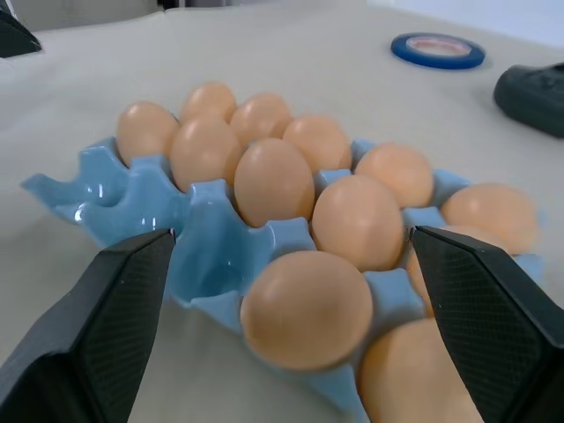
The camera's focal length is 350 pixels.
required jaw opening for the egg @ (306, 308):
0.042m
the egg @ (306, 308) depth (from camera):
0.106m
